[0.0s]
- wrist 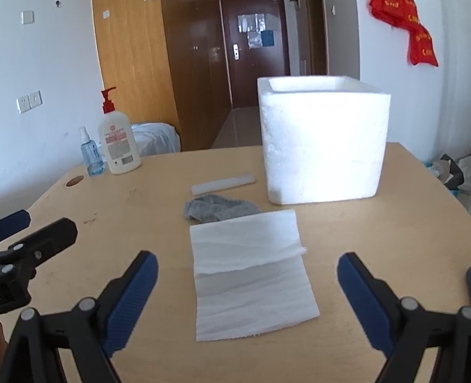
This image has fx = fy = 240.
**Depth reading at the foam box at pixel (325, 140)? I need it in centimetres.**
28.2 cm

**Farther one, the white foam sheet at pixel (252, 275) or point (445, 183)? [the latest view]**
Point (445, 183)

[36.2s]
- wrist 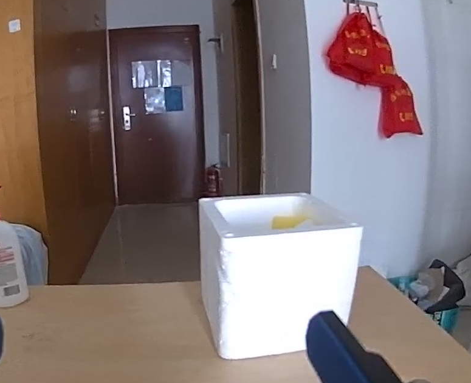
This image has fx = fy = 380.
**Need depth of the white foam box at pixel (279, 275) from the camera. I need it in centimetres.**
40.5 cm

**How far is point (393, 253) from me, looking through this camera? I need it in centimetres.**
189.8 cm

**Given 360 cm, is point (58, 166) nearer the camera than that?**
Yep

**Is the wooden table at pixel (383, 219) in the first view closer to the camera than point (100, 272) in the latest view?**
Yep

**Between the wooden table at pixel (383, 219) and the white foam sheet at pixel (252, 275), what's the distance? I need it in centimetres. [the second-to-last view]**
20.0 cm

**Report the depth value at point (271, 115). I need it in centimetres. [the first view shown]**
27.3 cm

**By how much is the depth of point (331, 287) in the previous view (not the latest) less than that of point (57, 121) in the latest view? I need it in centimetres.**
163.5 cm

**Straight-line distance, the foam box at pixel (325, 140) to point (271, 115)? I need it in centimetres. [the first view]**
7.6 cm

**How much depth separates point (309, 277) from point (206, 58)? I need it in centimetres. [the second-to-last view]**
217.2 cm

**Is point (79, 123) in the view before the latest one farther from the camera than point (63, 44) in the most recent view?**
Nope

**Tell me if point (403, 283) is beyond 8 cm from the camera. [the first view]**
Yep

